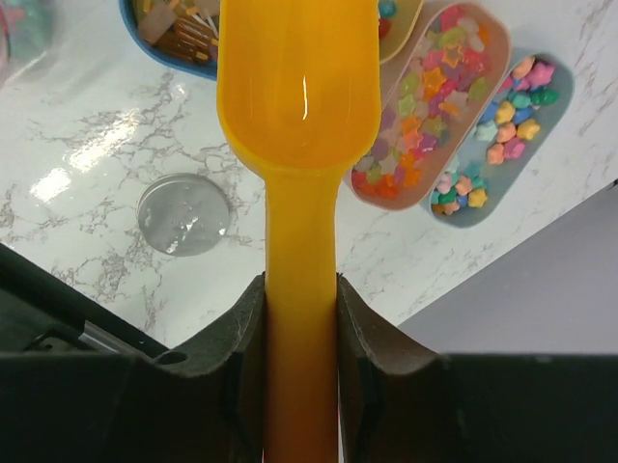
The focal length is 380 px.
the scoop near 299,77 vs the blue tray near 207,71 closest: The scoop
